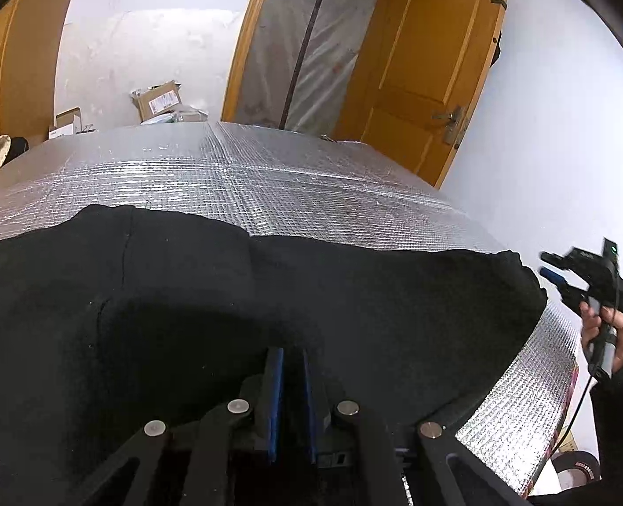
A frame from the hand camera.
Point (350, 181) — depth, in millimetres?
Its depth is about 389 mm.
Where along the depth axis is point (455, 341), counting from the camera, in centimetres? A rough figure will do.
I'd estimate 17 cm.
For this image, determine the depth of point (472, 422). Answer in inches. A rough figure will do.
It's roughly 5 in from the lens.
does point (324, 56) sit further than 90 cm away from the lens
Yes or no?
yes
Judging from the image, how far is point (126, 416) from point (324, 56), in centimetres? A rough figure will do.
Looks like 195 cm.
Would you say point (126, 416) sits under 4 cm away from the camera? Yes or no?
no
